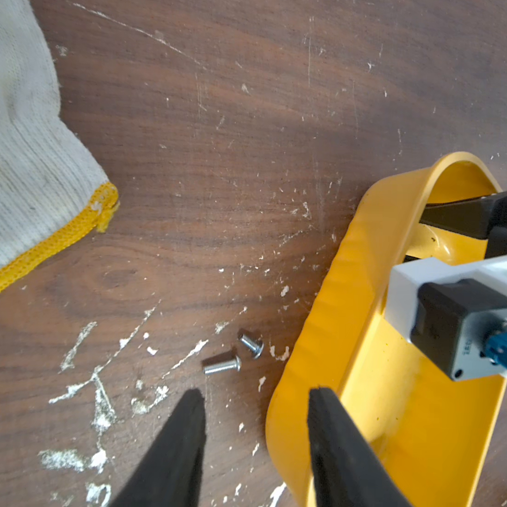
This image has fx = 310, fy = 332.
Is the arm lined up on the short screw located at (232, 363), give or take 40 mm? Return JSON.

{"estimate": false}

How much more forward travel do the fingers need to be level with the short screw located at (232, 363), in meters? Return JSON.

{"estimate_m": 0.076}

